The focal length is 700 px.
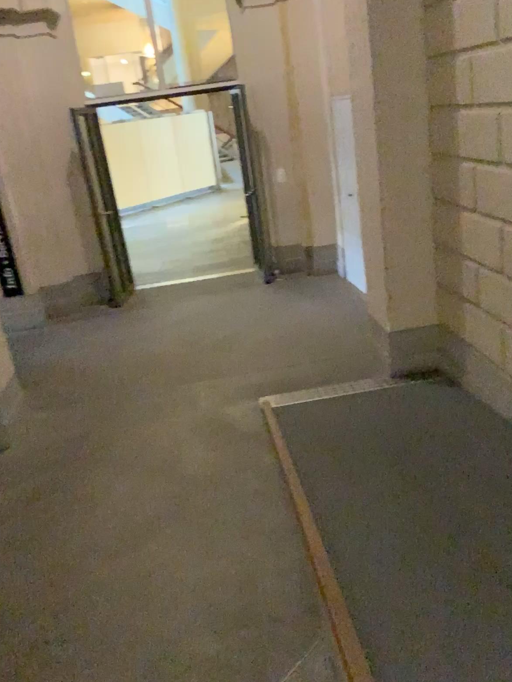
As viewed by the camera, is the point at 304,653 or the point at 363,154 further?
the point at 363,154

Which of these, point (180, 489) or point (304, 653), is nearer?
point (304, 653)

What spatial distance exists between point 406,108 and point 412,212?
65 centimetres

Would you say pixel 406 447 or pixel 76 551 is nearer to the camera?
pixel 76 551

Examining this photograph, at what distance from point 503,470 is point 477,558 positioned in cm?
78

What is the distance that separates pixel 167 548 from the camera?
3.31 m

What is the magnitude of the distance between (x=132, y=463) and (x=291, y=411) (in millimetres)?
1034

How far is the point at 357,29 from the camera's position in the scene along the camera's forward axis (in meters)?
4.36

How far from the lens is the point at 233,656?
2.60 m

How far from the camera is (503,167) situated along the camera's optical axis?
3.31 meters

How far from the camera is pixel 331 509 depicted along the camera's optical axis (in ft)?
10.2

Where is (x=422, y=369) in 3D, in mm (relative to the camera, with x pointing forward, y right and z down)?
(4888, 1166, 198)

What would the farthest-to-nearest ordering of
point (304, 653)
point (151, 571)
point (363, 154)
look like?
point (363, 154), point (151, 571), point (304, 653)

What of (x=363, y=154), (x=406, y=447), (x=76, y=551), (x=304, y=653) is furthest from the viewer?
(x=363, y=154)

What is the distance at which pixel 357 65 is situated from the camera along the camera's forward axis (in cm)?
448

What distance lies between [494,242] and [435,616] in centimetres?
199

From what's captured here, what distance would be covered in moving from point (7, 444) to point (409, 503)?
2.82 metres

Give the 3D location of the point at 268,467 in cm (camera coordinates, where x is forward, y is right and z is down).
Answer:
(395, 7, 71)

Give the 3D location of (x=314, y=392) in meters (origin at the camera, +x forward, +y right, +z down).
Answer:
(4.76, 0.40, 0.35)

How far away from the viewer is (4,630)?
2929mm

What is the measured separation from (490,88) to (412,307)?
1785mm

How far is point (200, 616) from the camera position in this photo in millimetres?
2827

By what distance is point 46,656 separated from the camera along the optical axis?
2.75 m
